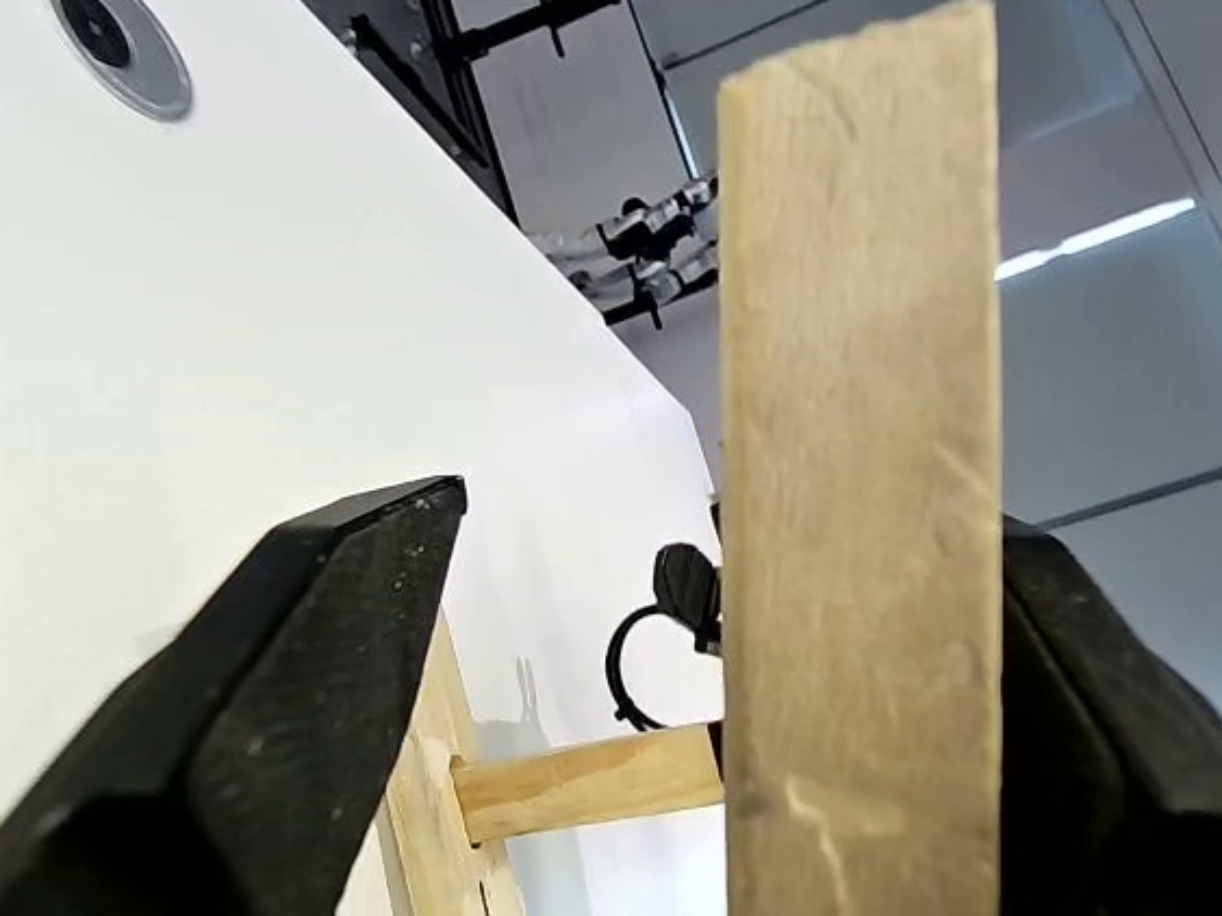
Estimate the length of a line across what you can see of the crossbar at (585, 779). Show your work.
Real span ≈ 2.9 cm
Edges: (581, 745), (592, 825)
Apparent span = √((592 - 581)² + (825 - 745)²) = 81 px
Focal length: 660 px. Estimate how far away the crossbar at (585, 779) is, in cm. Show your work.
Depth = focal length · real span / apparent span = 660 · 2.9 / 81 = 23.6 cm
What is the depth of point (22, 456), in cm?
15.6
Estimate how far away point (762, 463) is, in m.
0.060
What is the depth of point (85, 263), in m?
0.187
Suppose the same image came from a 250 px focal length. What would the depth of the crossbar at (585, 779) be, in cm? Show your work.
Depth = focal length · real span / apparent span = 250 · 2.9 / 81 = 9.0 cm
